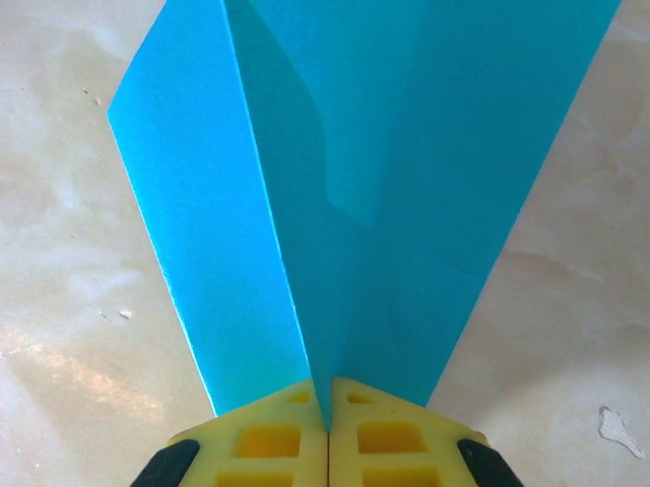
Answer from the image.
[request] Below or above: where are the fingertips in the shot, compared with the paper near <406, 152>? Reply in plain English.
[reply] The fingertips appear below the paper near <406, 152> in the shot.
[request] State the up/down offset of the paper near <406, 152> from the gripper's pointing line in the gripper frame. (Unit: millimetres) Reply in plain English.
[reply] Looks like 52 millimetres up.
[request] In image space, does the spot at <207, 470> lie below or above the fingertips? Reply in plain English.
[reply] In the photo, the spot at <207, 470> is below the fingertips.
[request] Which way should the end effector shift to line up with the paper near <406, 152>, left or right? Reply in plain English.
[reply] Hmm, right.
